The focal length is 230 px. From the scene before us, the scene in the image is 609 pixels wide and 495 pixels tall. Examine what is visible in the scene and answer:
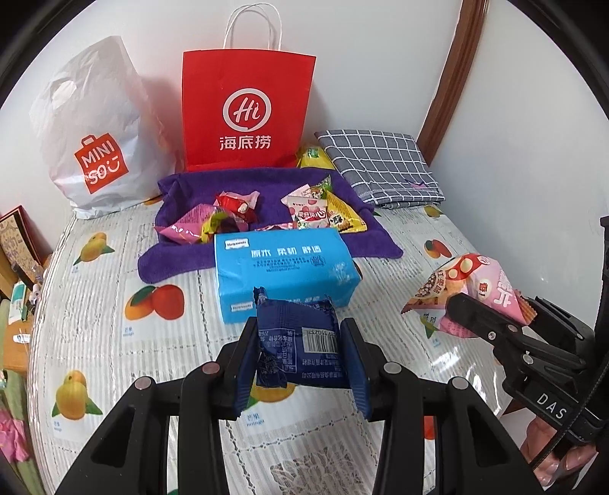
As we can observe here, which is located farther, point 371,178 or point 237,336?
point 371,178

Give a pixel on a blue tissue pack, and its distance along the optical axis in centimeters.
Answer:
(284, 269), 24.1 centimeters

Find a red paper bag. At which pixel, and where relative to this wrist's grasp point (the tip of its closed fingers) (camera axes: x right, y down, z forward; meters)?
(247, 110), offset (-0.089, -0.300, 0.206)

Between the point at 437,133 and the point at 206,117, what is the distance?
672 mm

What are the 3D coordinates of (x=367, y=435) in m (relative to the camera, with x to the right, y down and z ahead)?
(0.070, 0.176, 0.186)

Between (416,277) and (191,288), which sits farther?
(416,277)

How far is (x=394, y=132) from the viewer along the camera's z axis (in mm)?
581

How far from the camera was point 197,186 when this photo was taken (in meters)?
0.40

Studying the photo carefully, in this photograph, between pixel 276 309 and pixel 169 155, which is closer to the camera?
pixel 276 309

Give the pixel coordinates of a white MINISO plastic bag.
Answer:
(95, 130)

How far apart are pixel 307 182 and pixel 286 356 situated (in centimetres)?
43.0

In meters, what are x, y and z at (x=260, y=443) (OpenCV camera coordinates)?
(-0.036, 0.167, 0.170)

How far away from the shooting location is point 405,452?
0.04 metres

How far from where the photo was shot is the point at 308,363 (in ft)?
0.32

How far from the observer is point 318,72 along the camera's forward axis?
0.40 metres

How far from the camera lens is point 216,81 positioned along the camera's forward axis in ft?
0.90

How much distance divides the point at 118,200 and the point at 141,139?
0.423 feet

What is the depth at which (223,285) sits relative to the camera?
21.9 centimetres

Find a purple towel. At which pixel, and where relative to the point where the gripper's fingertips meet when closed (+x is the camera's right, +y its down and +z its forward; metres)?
[183, 263], offset (-0.149, -0.036, 0.145)

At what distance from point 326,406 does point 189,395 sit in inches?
7.34

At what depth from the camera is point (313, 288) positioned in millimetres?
246

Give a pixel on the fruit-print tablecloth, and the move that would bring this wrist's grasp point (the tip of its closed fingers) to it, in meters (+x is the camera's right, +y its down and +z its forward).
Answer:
[152,343], offset (-0.163, 0.053, 0.083)

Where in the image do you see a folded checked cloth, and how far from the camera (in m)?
(381, 168), 0.521 m
